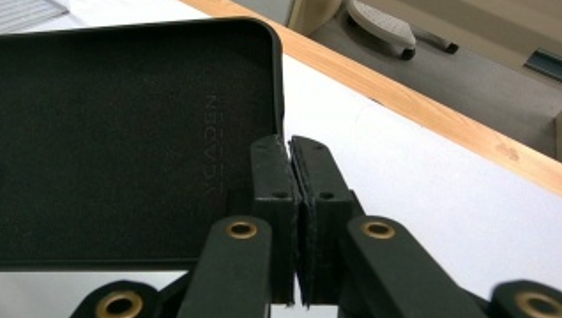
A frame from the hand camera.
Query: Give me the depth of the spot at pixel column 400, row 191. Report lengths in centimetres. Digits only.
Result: 31.4
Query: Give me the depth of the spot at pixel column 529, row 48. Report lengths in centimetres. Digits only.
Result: 121.5
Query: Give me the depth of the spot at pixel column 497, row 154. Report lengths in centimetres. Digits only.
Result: 42.1
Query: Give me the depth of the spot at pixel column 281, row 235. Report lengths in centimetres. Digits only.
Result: 7.3
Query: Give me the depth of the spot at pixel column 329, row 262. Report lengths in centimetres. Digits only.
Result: 7.6
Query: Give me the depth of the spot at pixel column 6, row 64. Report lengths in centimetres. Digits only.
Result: 12.0
